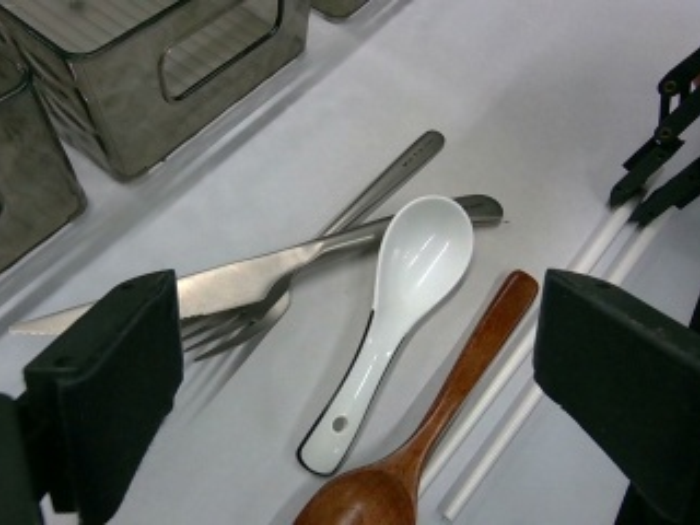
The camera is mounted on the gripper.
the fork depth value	25.1 cm.
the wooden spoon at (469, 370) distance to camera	20.8 cm.
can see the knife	Yes.
